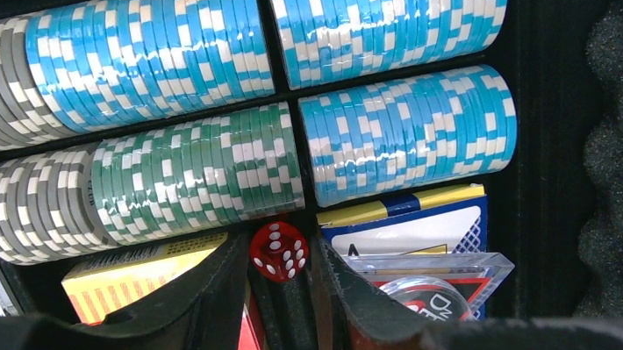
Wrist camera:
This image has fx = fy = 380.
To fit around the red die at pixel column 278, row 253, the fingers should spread 0.02 meters.
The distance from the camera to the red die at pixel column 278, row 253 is 0.15 meters.
